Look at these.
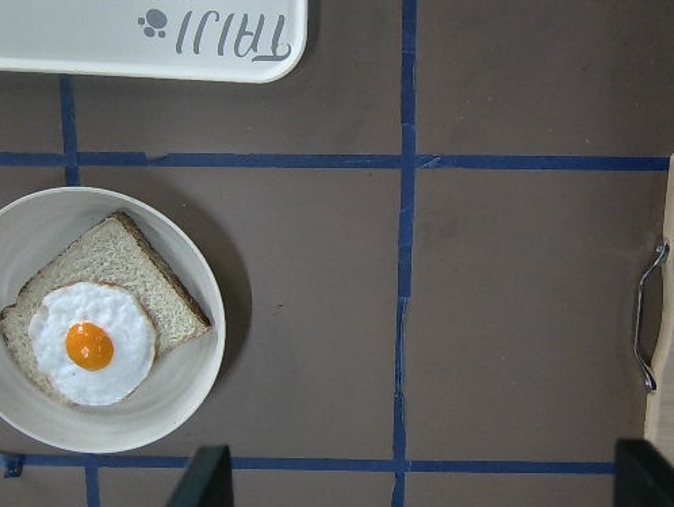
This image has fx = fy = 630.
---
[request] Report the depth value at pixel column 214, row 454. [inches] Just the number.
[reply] 5.6
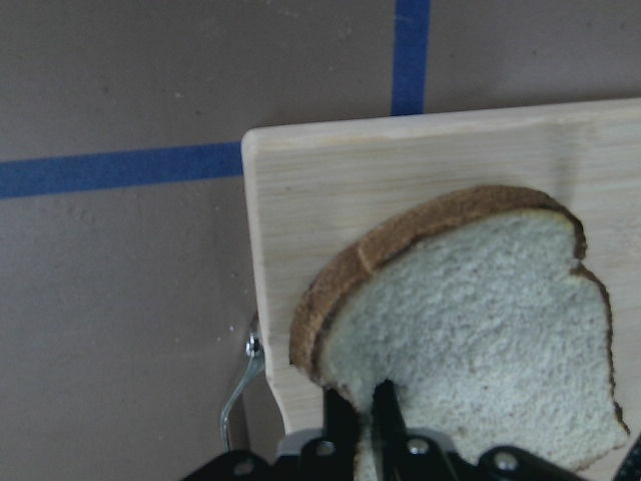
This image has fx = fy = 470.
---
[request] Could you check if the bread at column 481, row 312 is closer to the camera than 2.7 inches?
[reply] no
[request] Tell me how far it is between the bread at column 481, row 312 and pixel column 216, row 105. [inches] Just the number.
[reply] 3.7
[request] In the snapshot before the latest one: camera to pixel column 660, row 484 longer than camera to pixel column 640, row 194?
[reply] no
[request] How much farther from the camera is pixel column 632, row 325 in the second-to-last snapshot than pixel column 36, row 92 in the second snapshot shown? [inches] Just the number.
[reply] 13.8
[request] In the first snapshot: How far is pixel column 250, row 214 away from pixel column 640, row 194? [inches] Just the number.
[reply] 11.2
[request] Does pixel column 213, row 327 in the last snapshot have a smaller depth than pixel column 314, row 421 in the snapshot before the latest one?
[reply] yes
